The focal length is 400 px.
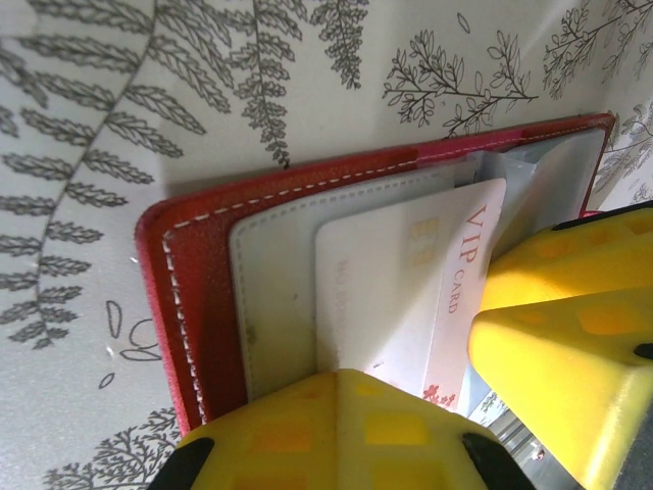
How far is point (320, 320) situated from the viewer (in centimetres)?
8.2

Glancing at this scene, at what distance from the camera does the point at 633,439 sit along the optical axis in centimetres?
7.5

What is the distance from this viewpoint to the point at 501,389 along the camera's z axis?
0.10m

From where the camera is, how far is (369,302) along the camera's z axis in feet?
0.29

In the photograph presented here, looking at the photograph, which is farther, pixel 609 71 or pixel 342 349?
pixel 609 71

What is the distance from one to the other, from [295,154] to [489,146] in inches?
2.21

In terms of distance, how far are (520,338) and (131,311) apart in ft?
0.26

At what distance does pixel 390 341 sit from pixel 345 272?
0.03 m

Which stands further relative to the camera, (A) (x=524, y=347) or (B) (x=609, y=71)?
(B) (x=609, y=71)

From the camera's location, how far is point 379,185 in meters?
0.08

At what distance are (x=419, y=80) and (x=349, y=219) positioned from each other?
33 millimetres

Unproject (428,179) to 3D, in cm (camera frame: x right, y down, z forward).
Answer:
(2.1, -1.5, 8.7)

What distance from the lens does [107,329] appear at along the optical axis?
0.203 feet

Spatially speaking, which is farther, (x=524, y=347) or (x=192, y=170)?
(x=524, y=347)

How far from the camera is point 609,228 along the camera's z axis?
0.373ft

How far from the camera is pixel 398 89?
79mm

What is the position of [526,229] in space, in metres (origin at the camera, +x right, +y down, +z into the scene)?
(0.063, -0.005, 0.127)

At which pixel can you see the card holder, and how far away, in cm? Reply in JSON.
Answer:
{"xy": [195, 265], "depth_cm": 6.1}

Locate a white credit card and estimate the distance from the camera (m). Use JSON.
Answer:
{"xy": [398, 277], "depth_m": 0.091}
